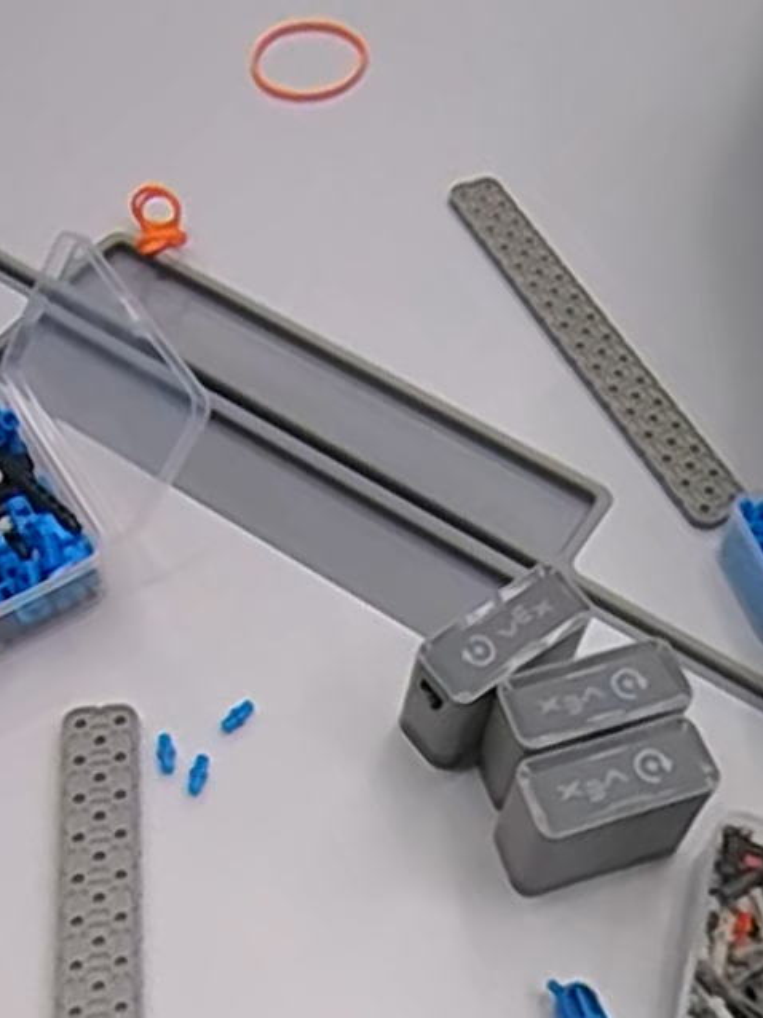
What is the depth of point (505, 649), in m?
0.37
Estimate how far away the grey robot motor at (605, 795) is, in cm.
35.9
